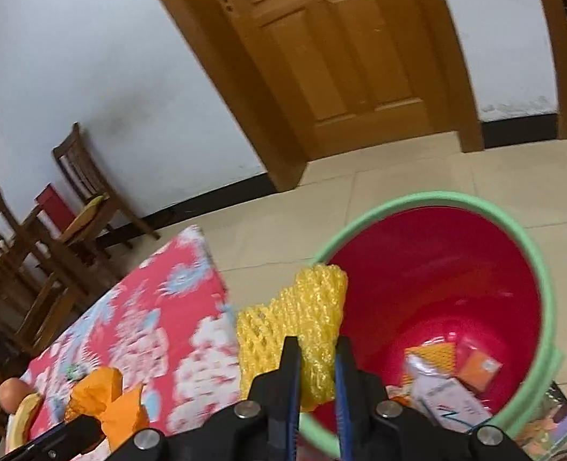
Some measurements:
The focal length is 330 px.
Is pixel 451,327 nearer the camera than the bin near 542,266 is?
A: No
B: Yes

A

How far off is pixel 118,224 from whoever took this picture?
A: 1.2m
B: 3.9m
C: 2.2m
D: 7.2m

C

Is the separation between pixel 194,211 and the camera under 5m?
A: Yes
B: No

A

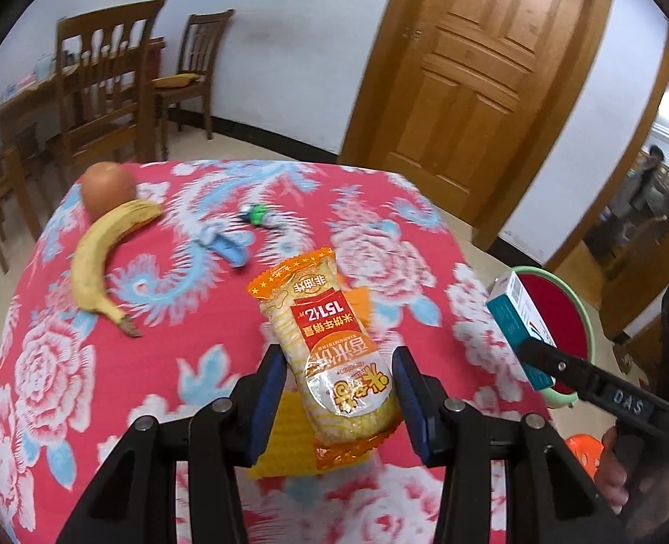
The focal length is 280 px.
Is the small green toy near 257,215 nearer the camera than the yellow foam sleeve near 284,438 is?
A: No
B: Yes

A

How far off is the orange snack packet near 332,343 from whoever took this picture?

0.1m

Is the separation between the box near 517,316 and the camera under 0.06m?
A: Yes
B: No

B

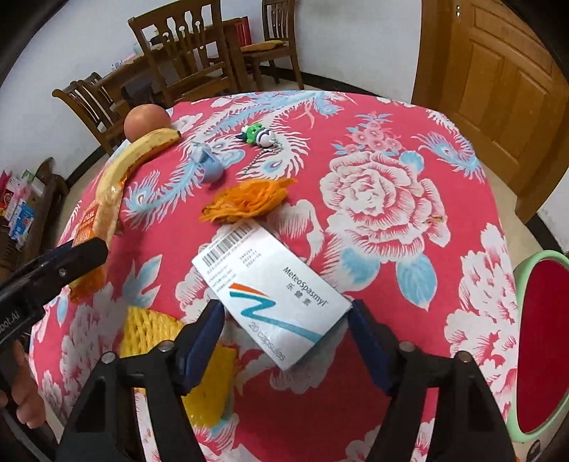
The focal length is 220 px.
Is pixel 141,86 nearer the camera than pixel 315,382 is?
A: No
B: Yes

A

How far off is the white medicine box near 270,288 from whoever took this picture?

0.1m

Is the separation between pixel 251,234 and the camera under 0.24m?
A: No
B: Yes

B

